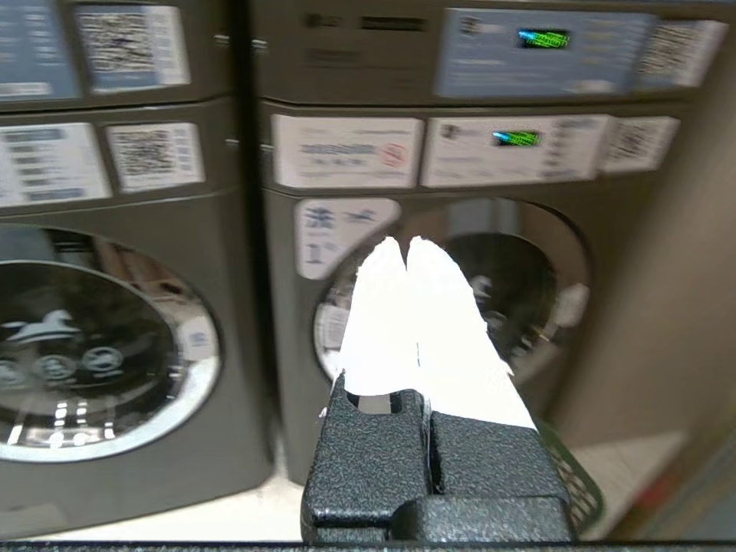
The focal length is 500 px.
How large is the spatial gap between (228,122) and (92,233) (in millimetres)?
247

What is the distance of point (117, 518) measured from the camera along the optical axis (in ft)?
3.782

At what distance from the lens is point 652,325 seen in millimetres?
1088

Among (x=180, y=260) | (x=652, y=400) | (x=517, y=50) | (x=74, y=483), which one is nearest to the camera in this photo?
(x=517, y=50)

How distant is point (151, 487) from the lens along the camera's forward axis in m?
1.107

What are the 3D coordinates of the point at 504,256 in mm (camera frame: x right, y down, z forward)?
(241, -34, 884)

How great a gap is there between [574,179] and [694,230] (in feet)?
1.005

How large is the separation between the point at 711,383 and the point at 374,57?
1.305 meters

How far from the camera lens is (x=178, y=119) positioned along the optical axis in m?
0.626

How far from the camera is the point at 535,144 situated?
28.73 inches

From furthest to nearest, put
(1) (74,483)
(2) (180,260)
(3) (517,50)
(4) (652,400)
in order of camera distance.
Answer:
(4) (652,400) → (1) (74,483) → (2) (180,260) → (3) (517,50)

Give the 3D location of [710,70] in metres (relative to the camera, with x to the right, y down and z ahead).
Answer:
(0.501, -0.301, 0.725)

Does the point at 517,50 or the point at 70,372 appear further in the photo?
the point at 70,372

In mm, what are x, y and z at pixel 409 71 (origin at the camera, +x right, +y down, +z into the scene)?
(52, -256, 622)

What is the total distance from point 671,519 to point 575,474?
0.881 ft

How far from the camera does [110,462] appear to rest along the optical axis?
1009 millimetres

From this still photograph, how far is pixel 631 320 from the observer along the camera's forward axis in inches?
41.88

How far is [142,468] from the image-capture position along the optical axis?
1.055m

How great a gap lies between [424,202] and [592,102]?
274mm

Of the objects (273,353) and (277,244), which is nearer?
(277,244)

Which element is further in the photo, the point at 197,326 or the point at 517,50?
the point at 197,326

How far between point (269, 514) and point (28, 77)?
1.058m

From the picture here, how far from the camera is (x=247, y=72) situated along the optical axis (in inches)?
25.36
